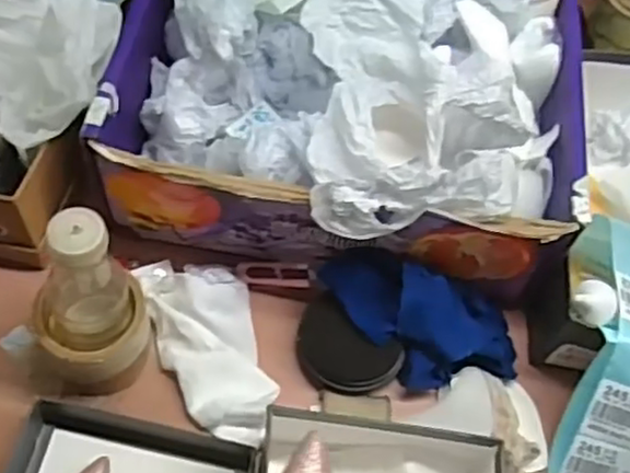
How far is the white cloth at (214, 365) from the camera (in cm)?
66.2
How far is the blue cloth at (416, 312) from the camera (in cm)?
65.7
